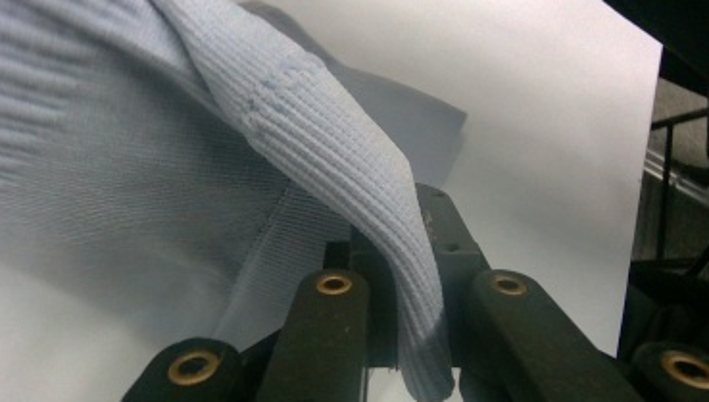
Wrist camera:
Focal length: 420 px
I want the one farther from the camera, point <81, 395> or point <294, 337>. point <81, 395>
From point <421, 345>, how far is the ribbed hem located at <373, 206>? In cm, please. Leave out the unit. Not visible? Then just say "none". 2.8
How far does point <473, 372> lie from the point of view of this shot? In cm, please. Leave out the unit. 7.4
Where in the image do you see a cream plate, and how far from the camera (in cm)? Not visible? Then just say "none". none
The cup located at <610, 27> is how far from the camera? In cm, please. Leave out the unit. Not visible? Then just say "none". none
